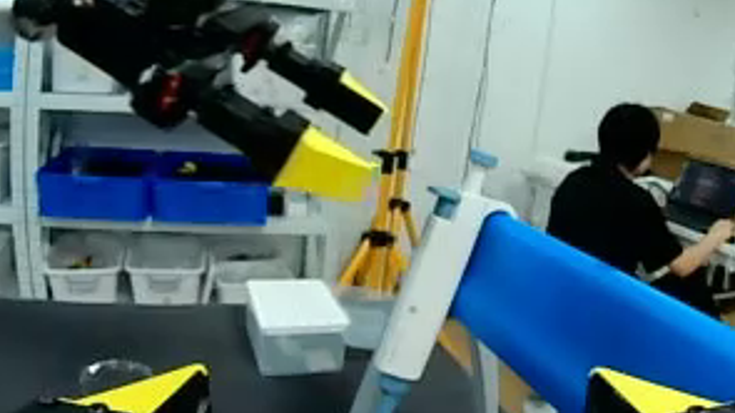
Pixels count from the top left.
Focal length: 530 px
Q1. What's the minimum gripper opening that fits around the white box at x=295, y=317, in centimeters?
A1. roughly 11cm

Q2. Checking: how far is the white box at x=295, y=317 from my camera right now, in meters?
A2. Roughly 0.57m from the viewpoint.

